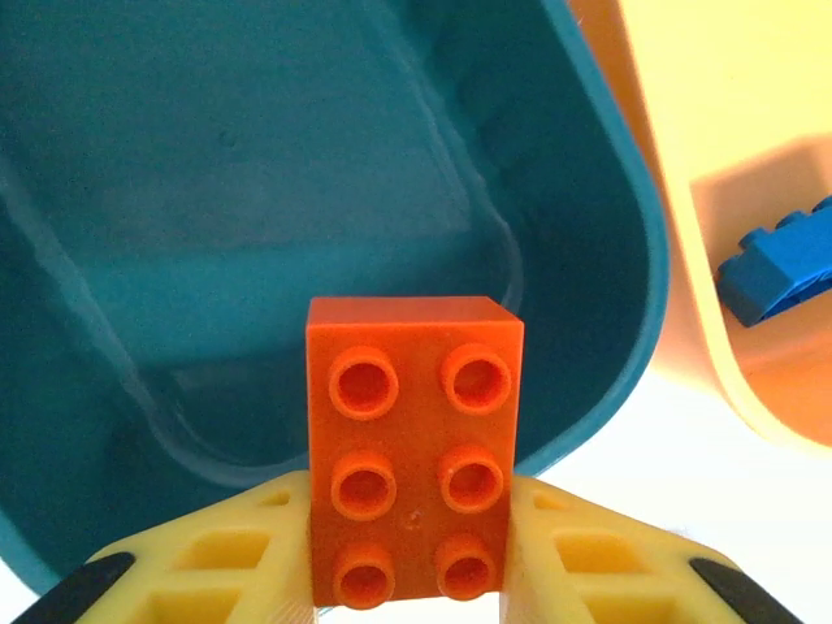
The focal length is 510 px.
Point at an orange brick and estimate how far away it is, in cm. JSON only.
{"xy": [414, 377], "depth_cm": 7.5}
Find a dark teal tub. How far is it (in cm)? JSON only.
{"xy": [217, 163], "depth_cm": 16.5}
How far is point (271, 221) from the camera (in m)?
0.17
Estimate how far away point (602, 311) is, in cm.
13.7
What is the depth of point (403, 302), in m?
0.09
